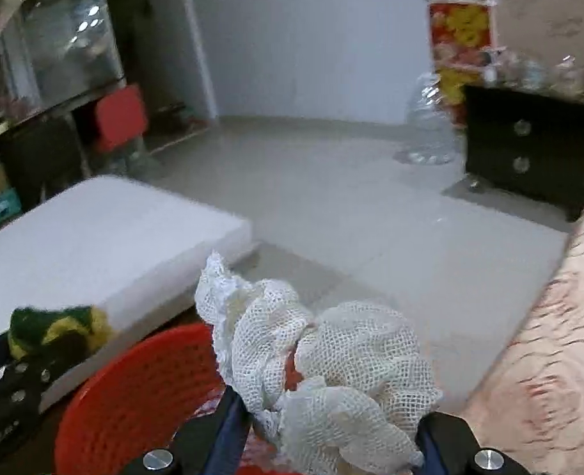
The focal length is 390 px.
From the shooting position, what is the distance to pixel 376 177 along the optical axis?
5.885 feet

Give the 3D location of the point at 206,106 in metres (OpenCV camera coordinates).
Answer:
(-0.846, -1.304, 3.709)

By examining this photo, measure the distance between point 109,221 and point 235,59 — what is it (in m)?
2.812

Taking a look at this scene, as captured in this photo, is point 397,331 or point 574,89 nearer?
point 397,331

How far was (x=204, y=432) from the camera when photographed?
8.6 cm

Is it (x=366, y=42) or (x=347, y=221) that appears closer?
(x=347, y=221)

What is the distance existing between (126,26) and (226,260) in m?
4.724

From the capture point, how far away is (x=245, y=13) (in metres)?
2.720

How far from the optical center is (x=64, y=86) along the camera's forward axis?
2822 mm

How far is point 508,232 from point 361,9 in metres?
1.554

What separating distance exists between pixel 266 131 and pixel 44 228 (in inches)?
95.05

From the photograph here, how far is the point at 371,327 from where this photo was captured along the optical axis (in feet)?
0.353

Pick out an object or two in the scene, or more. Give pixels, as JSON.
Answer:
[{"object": "bunched white open-weave mesh cloth", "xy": [328, 375]}]

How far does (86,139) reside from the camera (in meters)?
2.201

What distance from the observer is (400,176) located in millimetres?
1733

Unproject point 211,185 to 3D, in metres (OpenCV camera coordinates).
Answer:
(-0.453, -0.295, 2.186)

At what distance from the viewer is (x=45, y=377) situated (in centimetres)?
15.5

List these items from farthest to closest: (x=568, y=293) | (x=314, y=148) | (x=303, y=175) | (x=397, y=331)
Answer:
(x=314, y=148)
(x=303, y=175)
(x=568, y=293)
(x=397, y=331)
